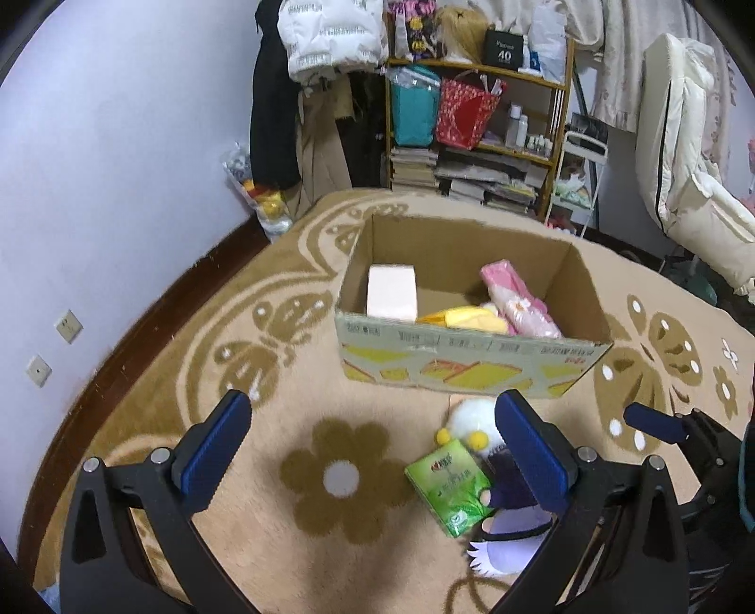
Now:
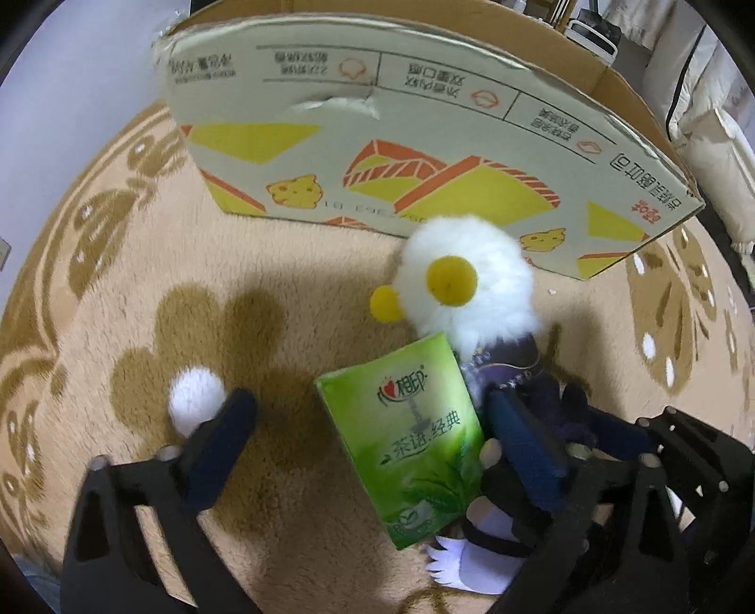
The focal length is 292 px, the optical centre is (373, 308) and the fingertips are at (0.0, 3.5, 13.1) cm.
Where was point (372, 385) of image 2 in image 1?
[429, 465]
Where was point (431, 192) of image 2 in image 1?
[460, 375]
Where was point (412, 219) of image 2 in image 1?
[451, 385]
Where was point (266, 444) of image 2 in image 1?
[382, 495]
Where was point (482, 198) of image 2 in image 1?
[484, 374]
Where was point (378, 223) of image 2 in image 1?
[434, 386]
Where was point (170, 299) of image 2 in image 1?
[321, 425]
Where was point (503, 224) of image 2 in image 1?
[497, 382]
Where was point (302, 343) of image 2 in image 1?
[398, 448]
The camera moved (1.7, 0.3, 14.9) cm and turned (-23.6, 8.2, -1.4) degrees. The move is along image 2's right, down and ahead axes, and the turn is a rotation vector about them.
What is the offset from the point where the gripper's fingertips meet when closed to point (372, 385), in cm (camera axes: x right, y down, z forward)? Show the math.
Match in image 1: (429, 465)
Lens distortion: too large to triangulate
Estimated depth ≈ 9.8 cm
Right of the camera = (x - centre x) · depth / focal length = (372 - 373) · 9.8 / 292 = 0.0 cm
Down from the camera = (y - centre y) · depth / focal length = (385 - 308) · 9.8 / 292 = 2.6 cm
Offset = (right, down, depth) - fingertips = (0.0, 2.6, 9.8) - (0.0, 3.5, 13.1) = (0.0, -0.9, -3.3) cm
If I closed now, would that point be between the fingertips? maybe
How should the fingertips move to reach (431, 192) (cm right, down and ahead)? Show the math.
Match in image 1: (460, 375)
Lens distortion: too large to triangulate
Estimated depth ≈ 11.5 cm
Right of the camera ≈ 2.5 cm
Down from the camera ≈ -4.9 cm
Offset = (right, down, depth) - fingertips = (2.5, -4.9, 11.5) - (0.0, 3.5, 13.1) = (2.5, -8.4, -1.6) cm
If I closed now, would that point be between the fingertips? no
